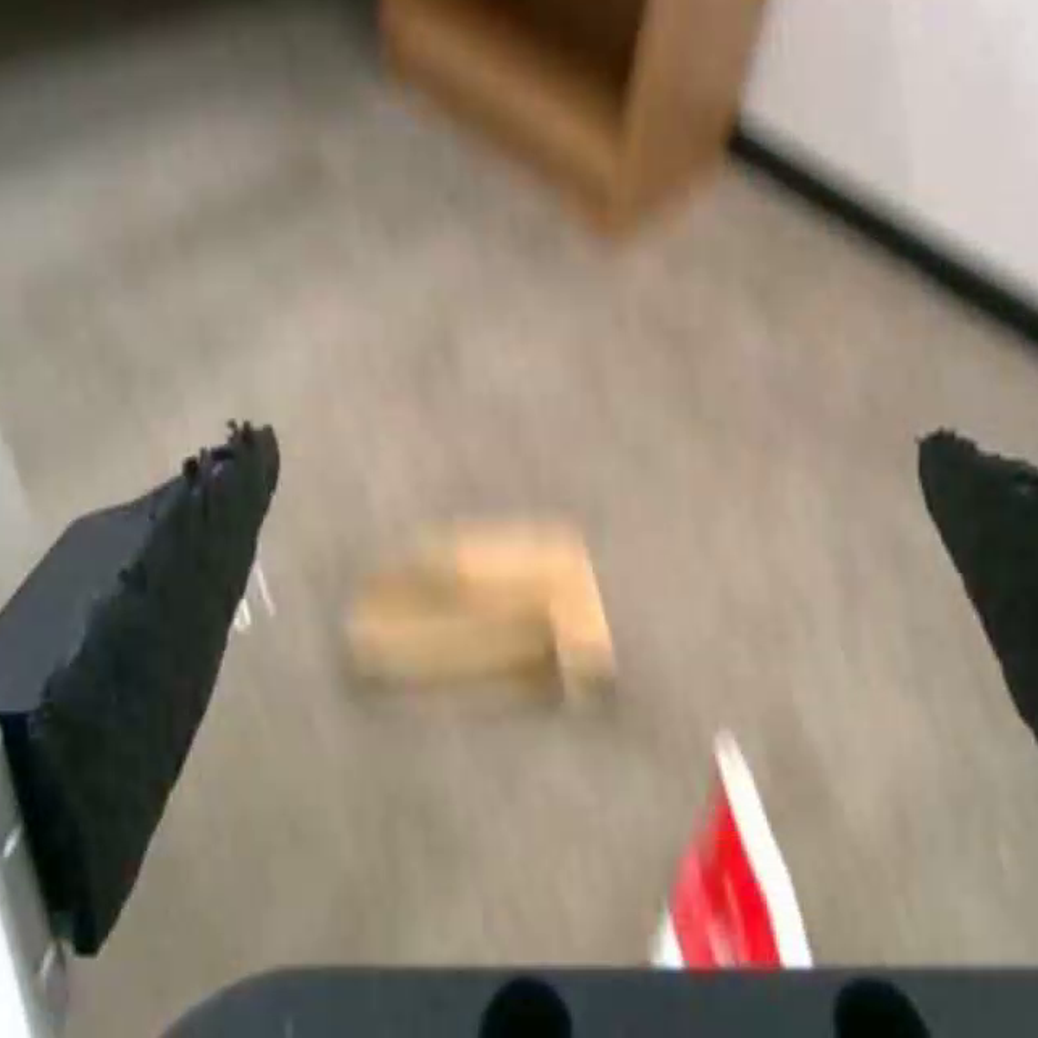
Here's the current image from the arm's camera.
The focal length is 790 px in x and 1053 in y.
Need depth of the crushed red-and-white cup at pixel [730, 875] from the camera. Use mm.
453 millimetres
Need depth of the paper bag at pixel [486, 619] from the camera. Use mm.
549 millimetres
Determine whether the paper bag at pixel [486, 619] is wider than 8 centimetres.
Yes
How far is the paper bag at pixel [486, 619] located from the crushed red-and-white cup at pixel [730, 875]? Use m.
0.200 metres
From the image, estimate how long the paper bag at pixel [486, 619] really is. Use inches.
7.5 inches
